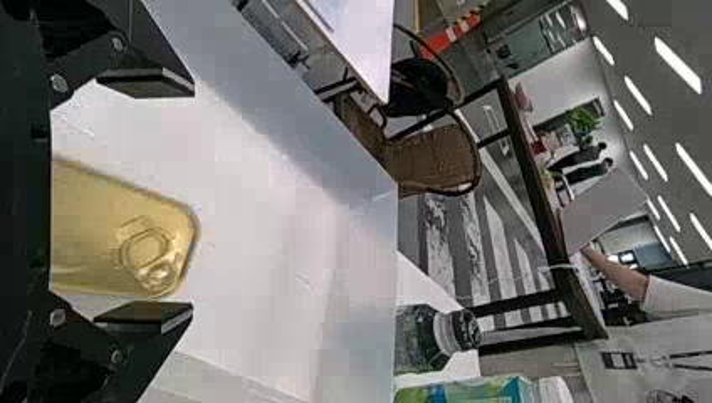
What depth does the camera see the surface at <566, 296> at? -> Maybe 104.5 cm.
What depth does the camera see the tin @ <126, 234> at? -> Maybe 23.5 cm.
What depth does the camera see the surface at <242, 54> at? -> Maybe 32.8 cm.
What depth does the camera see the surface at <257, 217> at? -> Maybe 35.3 cm.
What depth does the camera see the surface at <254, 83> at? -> Maybe 35.1 cm.
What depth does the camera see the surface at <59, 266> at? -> Maybe 20.4 cm.
